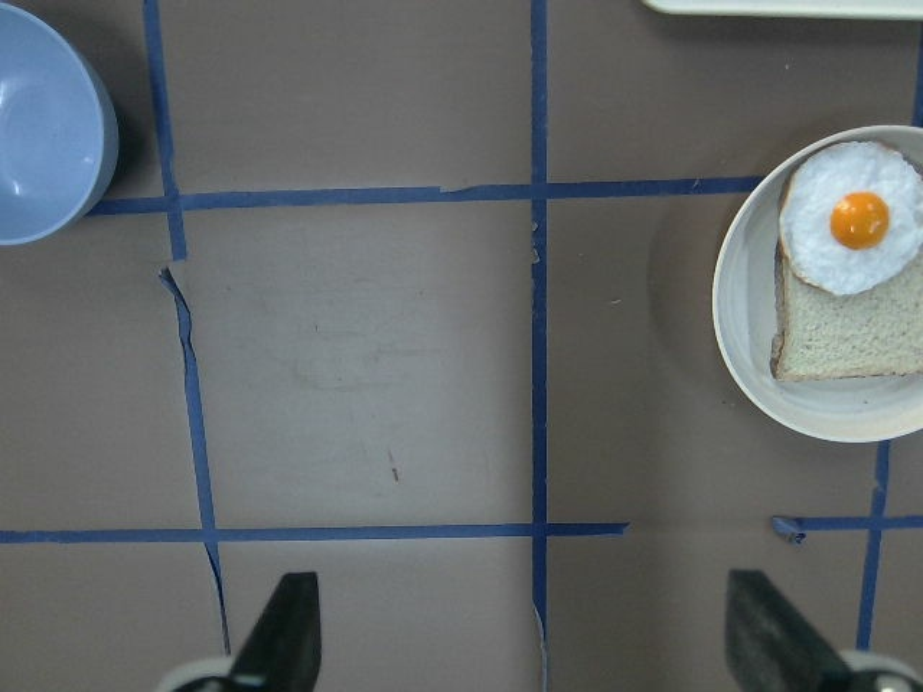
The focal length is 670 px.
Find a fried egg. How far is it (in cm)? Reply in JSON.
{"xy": [851, 219], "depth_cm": 40.5}
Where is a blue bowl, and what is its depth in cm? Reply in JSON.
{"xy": [59, 129], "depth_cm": 43.3}
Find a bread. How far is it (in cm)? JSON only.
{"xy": [863, 335], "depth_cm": 43.4}
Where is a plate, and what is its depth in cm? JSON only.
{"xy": [857, 410], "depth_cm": 45.5}
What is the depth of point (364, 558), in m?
0.50
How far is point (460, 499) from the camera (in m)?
0.48
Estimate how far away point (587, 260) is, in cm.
44.7
